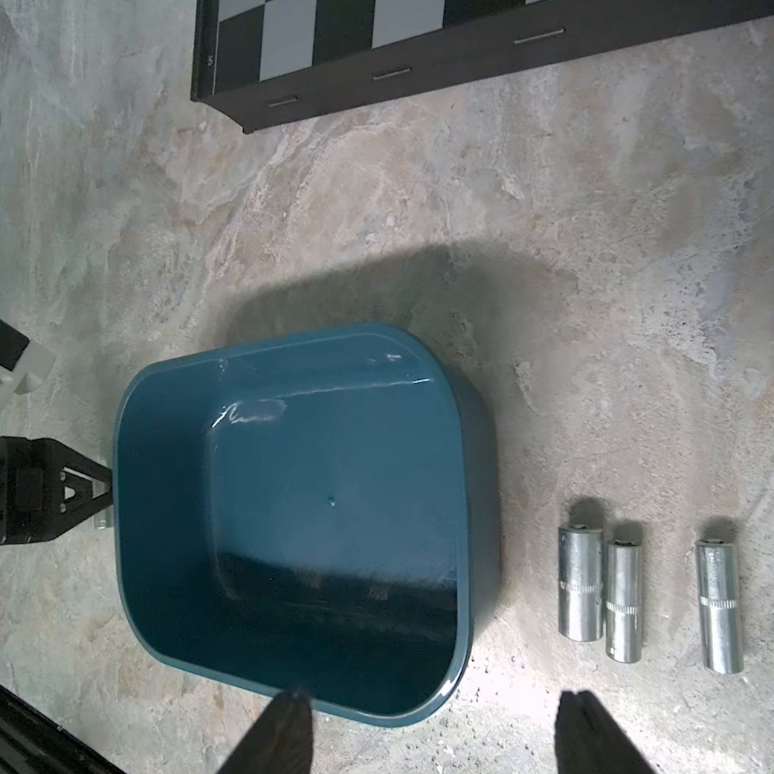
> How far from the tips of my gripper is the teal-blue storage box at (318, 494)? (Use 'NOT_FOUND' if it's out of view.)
Approximately 8.6 inches.
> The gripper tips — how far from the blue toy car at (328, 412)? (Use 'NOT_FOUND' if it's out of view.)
NOT_FOUND
